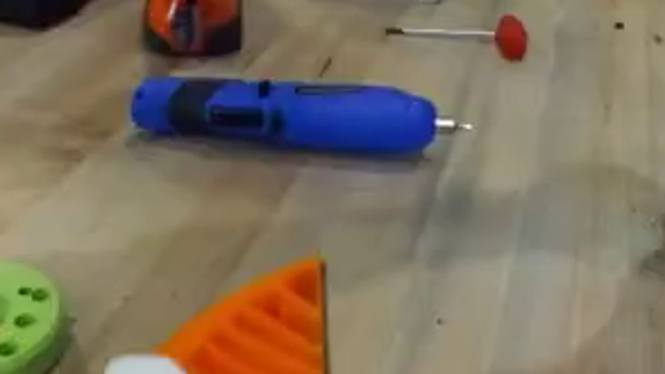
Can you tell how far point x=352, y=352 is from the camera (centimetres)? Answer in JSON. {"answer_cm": 40.5}
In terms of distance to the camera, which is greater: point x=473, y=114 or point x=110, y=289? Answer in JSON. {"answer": "point x=473, y=114"}
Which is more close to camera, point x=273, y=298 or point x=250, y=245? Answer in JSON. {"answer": "point x=273, y=298"}
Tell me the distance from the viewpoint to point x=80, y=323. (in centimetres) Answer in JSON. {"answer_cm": 41.0}
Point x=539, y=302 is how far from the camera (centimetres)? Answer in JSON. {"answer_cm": 44.8}
